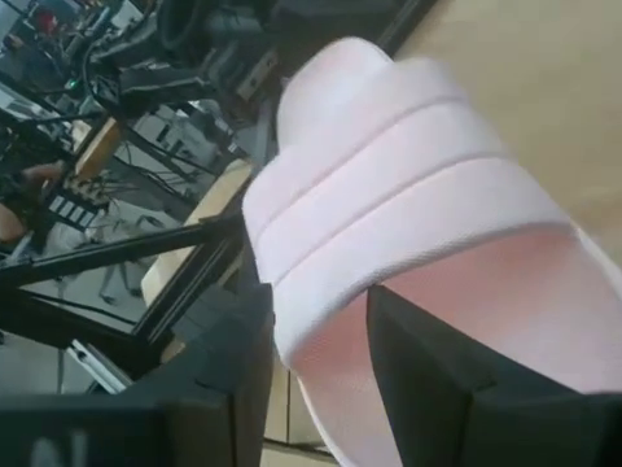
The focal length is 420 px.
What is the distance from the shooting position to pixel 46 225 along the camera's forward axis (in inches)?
65.54

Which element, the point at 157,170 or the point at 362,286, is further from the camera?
the point at 157,170

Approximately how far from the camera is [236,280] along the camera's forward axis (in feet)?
1.527

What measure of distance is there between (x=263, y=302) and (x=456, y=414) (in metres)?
0.042

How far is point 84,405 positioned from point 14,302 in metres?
0.504

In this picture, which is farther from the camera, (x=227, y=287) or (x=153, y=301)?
(x=153, y=301)

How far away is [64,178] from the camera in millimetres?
1641

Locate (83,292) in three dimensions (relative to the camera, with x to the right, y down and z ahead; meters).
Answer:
(-0.278, 0.072, 0.498)

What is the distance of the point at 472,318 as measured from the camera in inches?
5.51

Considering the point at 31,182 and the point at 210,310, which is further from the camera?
the point at 31,182

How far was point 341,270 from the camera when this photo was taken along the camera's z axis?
0.118 m

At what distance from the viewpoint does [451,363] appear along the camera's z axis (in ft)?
0.219

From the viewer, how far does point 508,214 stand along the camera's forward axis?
109 millimetres

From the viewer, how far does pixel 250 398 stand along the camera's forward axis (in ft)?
0.210

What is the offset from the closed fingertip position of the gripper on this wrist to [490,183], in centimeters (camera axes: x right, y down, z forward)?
(4.3, -3.2, 0.6)

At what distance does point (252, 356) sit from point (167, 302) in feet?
1.744

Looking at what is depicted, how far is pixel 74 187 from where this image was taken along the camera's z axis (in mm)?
1661

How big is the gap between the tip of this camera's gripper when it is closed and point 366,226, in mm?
25

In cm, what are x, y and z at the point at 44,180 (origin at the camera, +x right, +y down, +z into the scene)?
(-107.1, -21.1, 162.6)

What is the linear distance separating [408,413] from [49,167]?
6.257 feet

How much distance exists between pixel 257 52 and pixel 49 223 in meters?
1.718

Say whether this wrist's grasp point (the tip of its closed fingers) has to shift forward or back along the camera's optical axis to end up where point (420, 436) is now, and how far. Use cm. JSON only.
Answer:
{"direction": "back", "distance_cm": 3.3}

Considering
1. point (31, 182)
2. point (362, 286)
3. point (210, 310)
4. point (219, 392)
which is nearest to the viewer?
point (219, 392)

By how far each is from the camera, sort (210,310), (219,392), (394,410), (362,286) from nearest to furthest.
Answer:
(219,392) < (394,410) < (362,286) < (210,310)

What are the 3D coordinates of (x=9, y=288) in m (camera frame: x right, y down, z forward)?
(-0.318, 0.058, 0.426)

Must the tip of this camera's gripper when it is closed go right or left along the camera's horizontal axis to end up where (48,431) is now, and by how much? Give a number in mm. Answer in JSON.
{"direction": "left", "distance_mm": 27}

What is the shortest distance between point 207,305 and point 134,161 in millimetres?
1519
